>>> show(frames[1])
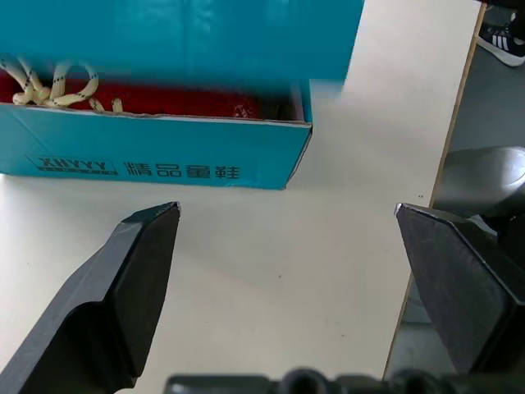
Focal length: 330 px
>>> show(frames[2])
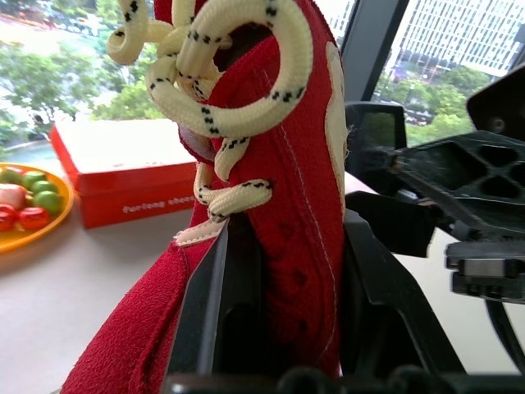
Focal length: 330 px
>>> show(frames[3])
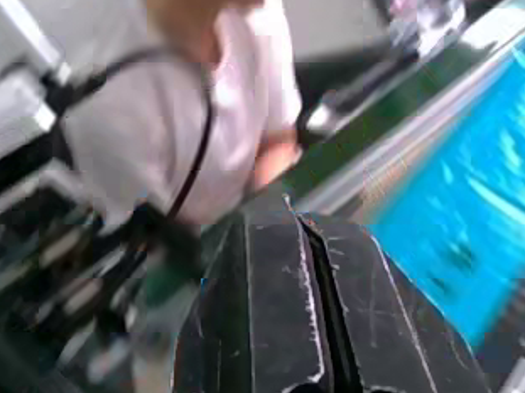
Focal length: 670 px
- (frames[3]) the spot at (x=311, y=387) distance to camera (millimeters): 61
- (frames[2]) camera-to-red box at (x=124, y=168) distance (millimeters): 383
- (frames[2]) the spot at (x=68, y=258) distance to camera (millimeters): 365
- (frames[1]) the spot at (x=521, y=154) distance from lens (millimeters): 361
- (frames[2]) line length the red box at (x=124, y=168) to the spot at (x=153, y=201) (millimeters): 68
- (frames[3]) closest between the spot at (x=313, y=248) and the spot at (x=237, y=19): spot at (x=313, y=248)
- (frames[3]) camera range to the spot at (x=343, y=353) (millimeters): 66
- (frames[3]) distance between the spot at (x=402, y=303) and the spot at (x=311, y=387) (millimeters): 16
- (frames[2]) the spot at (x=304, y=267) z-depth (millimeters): 66
